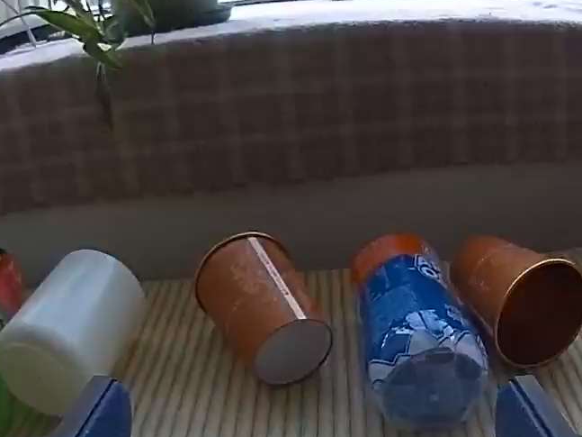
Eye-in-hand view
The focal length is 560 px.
Operator: Does moving the orange cup near <266, 306> a short way to the right in the image take it farther from the blue cup near <419, 347>?
Robot: No
Operator: Which direction, left or right, is a sideways-moving arm going if it passes over the orange cup near <266, 306> before the blue cup near <419, 347>?
Robot: Right
